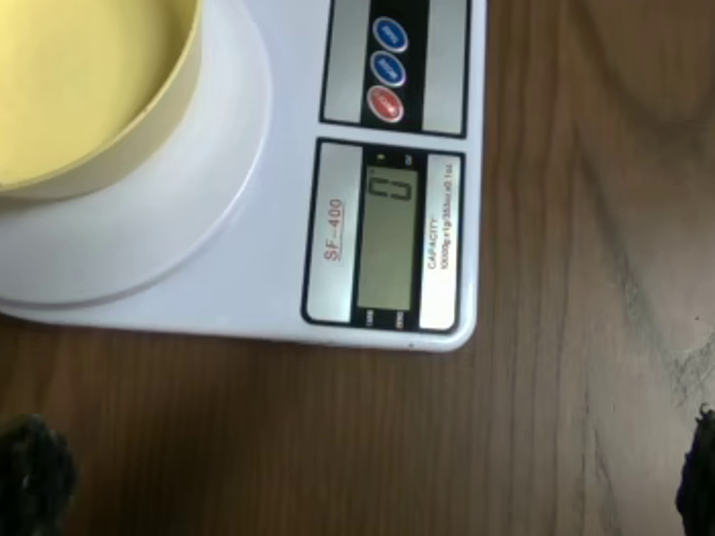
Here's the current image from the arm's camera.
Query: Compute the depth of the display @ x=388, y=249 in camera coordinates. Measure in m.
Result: 0.239
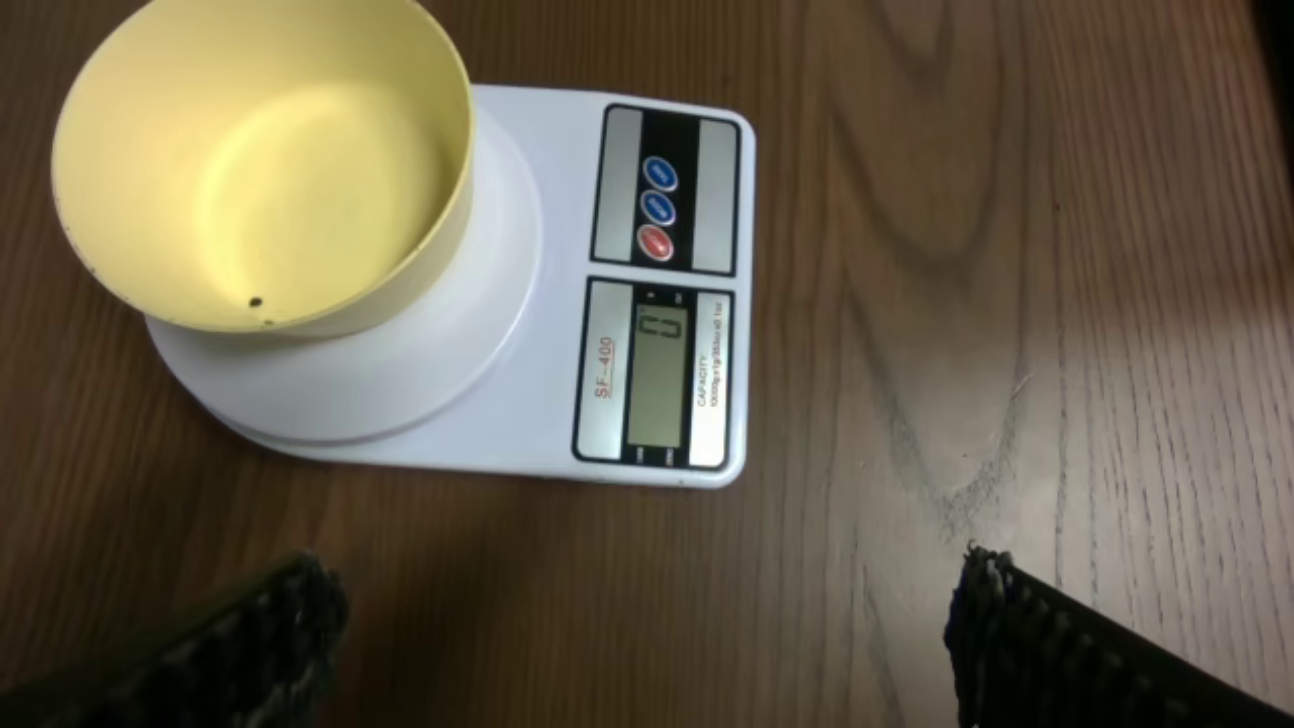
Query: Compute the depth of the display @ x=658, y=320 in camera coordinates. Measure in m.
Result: 0.244
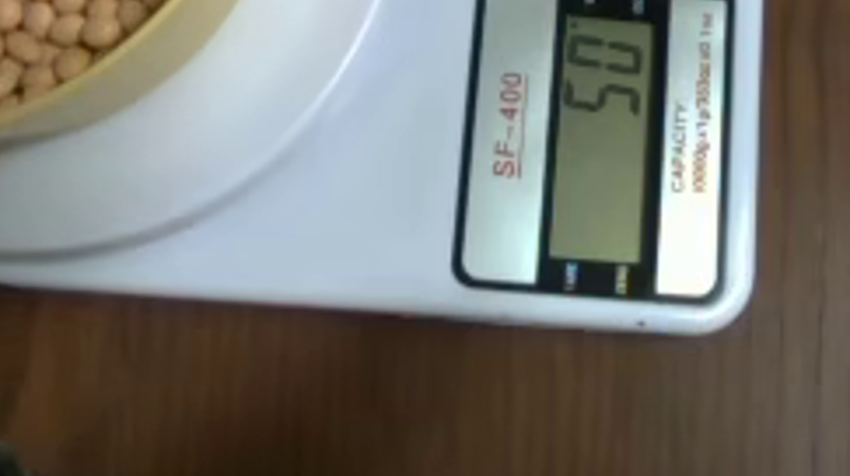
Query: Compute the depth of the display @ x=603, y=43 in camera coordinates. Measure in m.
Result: 0.244
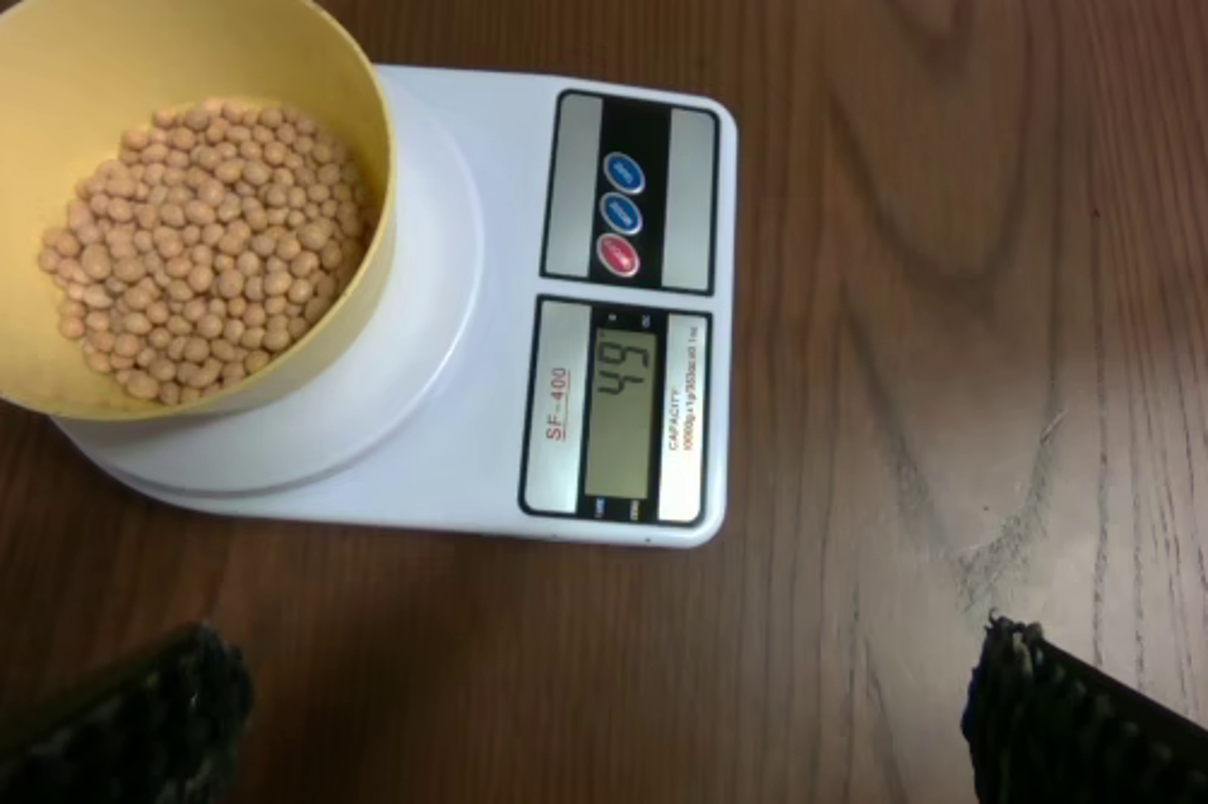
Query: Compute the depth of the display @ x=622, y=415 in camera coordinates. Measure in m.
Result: 0.239
